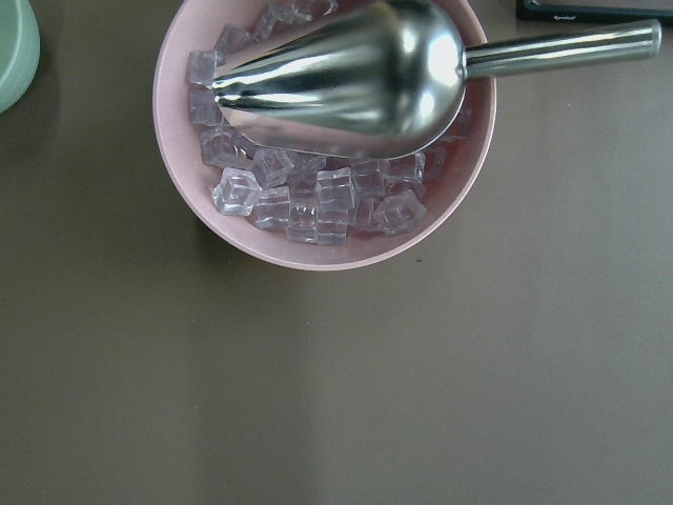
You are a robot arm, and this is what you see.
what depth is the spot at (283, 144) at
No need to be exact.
Roughly 30 centimeters from the viewpoint.
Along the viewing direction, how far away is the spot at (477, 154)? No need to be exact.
Somewhere near 28 centimeters.
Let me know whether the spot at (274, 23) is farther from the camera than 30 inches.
no
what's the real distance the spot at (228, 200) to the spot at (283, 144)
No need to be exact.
~5 centimeters
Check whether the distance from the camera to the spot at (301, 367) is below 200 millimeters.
no
